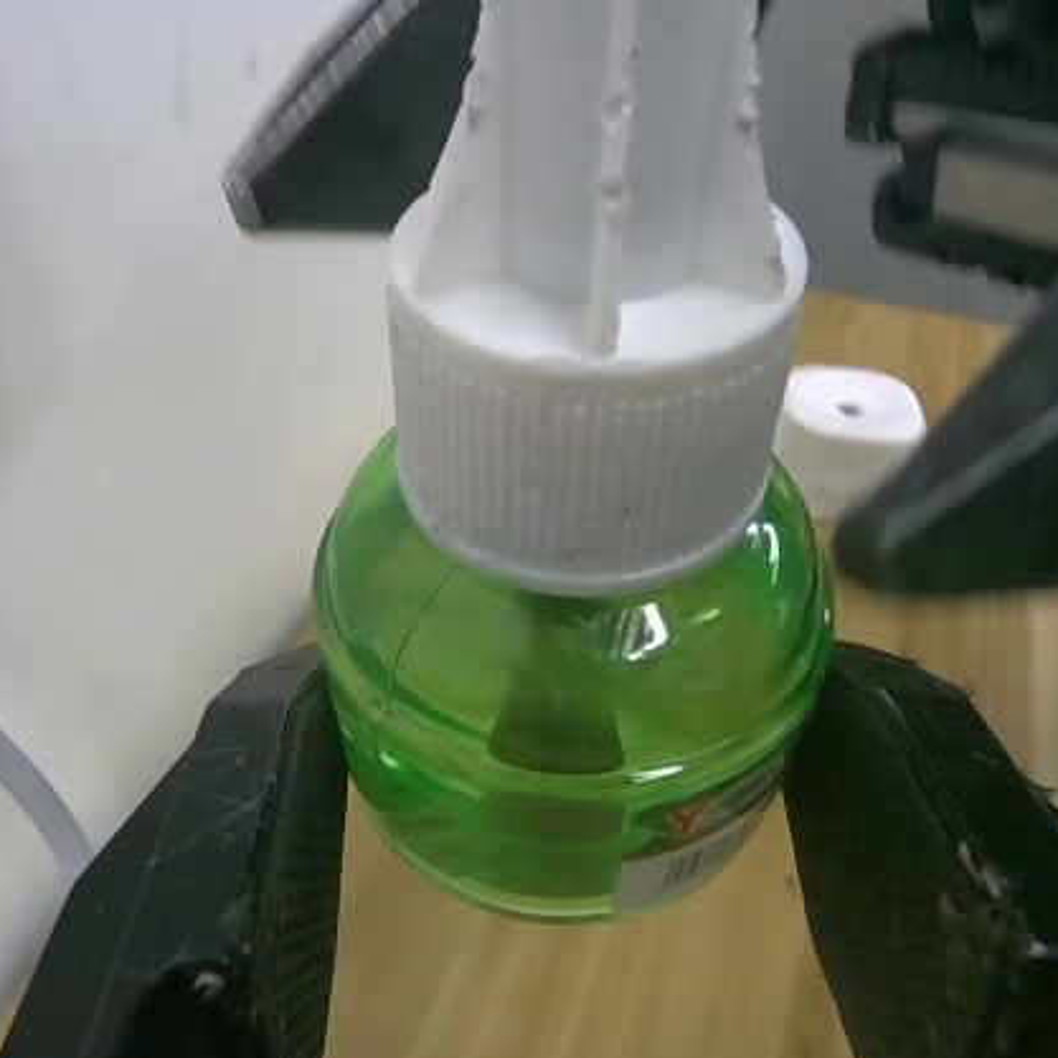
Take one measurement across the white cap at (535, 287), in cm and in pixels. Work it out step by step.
Real span: about 2.4 cm
Edges: (389, 287), (803, 287)
Span in the image = 803 - 389 = 414 px
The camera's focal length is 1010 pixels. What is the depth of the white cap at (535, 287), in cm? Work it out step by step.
Depth = focal length * real span / span in the image = 1010 * 2.4 / 414 = 5.9 cm
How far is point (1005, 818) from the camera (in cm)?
6.4
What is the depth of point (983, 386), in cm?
6.9
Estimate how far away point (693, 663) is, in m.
0.069
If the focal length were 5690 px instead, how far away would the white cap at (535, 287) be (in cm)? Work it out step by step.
Depth = focal length * real span / span in the image = 5690 * 2.4 / 414 = 33.0 cm
